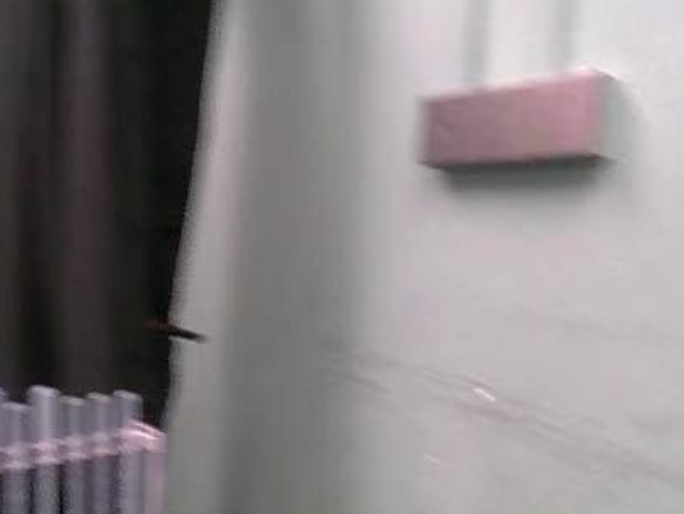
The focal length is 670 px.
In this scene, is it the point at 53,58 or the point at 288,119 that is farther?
the point at 288,119

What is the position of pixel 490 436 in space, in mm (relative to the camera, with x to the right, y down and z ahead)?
(207, 250, 901)

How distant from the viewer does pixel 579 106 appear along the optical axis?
0.82 metres

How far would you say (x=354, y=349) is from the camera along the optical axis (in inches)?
48.19

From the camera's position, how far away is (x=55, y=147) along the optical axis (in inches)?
45.04

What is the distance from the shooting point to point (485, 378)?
3.027ft

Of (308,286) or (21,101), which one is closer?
(21,101)

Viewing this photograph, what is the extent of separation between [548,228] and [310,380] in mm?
667

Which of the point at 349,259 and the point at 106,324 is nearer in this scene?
the point at 106,324

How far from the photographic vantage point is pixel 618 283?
0.75m

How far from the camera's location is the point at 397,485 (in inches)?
42.33

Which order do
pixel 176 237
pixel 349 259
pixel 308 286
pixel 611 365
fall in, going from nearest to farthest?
pixel 611 365, pixel 176 237, pixel 349 259, pixel 308 286

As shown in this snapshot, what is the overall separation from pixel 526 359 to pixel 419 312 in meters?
0.24

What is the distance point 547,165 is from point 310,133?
0.65 m

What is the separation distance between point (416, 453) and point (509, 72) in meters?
0.59

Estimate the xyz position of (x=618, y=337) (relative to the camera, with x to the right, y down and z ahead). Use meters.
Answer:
(0.320, 0.092, 0.740)

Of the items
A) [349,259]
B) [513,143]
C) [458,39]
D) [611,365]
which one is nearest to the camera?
[611,365]

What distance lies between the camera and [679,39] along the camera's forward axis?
0.71m

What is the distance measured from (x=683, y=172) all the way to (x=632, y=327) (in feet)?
0.58

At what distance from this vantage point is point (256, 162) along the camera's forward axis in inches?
61.80

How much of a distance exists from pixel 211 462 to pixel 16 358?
0.73 metres

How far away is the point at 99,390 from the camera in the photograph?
1090 mm

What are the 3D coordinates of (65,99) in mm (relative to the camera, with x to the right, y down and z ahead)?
(-431, -244, 1139)
